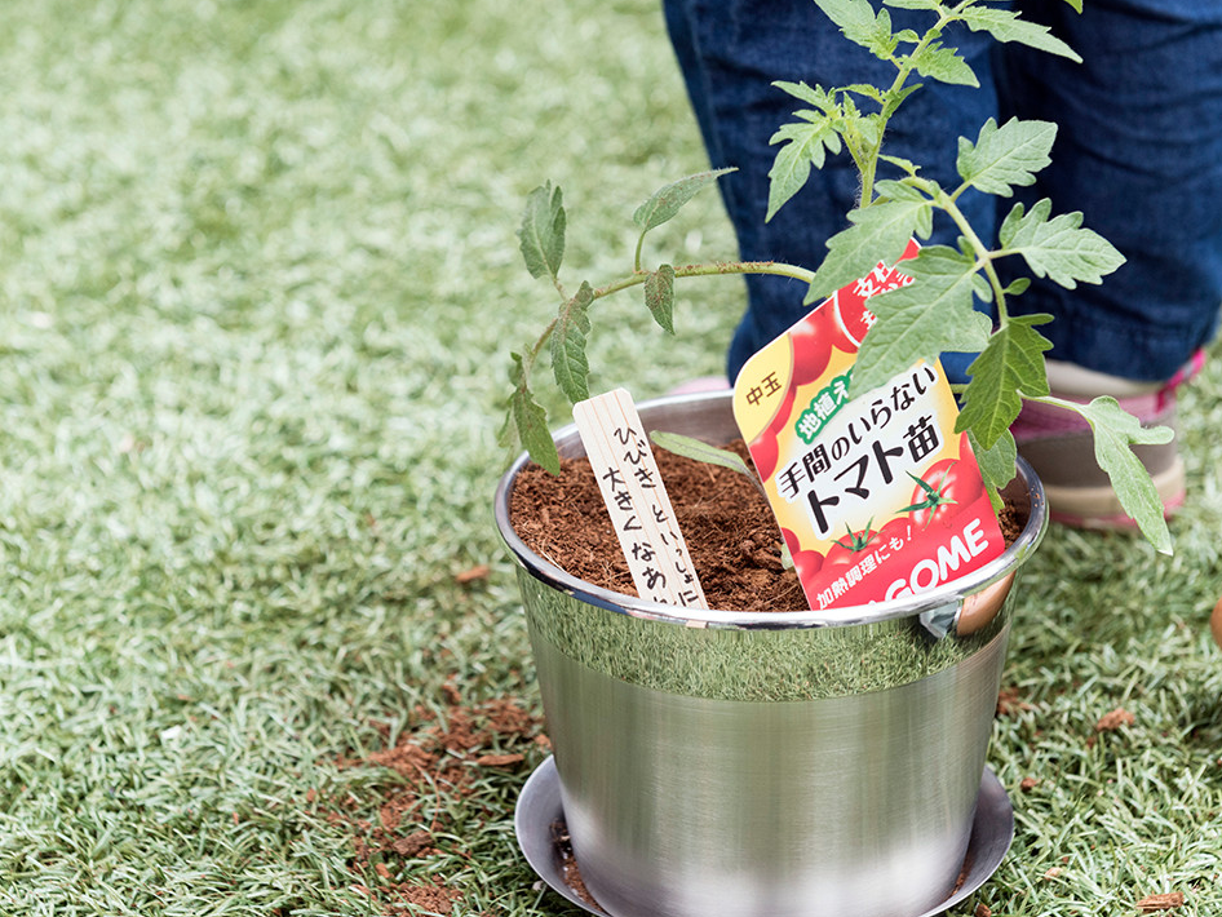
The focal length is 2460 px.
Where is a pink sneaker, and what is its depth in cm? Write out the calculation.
Pixel: (1074, 446)
Edges: (1040, 479), (1205, 363)
Apparent span = √((1205 - 1040)² + (479 - 363)²) = 202 px
True span ≈ 9.6 cm
Depth = focal length · true span / apparent span = 2460 · 9.6 / 202 = 116.9 cm
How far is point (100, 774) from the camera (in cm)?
103.6
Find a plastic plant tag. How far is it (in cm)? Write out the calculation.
Pixel: (862, 460)
Edges: (802, 319), (921, 590)
Apparent span = √((921 - 802)² + (590 - 319)²) = 296 px
True span ≈ 10.4 cm
Depth = focal length · true span / apparent span = 2460 · 10.4 / 296 = 86.4 cm
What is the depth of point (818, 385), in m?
0.86
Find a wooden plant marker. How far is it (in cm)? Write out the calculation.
Pixel: (638, 501)
Edges: (597, 397), (681, 607)
Apparent span = √((681 - 597)² + (607 - 397)²) = 226 px
True span ≈ 8.1 cm
Depth = focal length · true span / apparent span = 2460 · 8.1 / 226 = 88.2 cm
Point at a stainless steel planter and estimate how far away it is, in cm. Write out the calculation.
Pixel: (769, 739)
Edges: (545, 713), (981, 765)
Apparent span = √((981 - 545)² + (765 - 713)²) = 439 px
True span ≈ 15.6 cm
Depth = focal length · true span / apparent span = 2460 · 15.6 / 439 = 87.4 cm
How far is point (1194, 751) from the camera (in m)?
1.02
